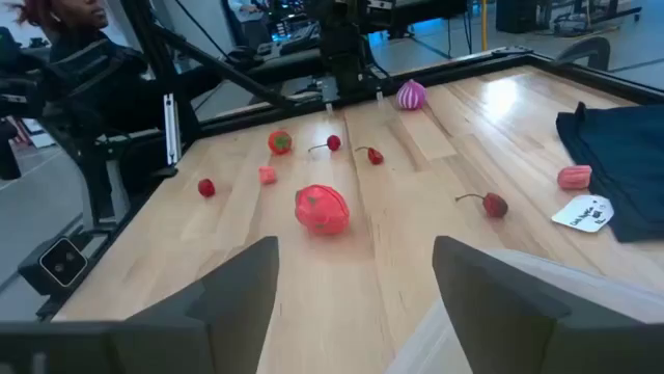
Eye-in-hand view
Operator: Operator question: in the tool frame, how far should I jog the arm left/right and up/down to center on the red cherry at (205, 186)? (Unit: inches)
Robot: Move the gripper 8in to the left and 4in down.
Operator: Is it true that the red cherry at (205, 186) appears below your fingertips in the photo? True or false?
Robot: False.
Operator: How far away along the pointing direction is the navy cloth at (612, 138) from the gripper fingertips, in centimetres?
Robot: Roughly 27cm ahead of the tips.
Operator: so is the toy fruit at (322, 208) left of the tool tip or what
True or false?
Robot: True.
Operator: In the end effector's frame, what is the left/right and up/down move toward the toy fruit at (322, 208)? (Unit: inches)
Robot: The sideways and vertical offset from the gripper's axis to the toy fruit at (322, 208) is 1in to the left and 3in down.
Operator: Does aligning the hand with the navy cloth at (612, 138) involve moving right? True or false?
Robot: True.
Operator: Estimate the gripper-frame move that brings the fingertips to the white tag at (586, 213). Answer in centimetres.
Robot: In the end effector's own frame, reaching the white tag at (586, 213) takes a move of 22cm to the right, 7cm down and 17cm forward.
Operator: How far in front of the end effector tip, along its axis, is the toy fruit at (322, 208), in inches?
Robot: Approximately 8in.
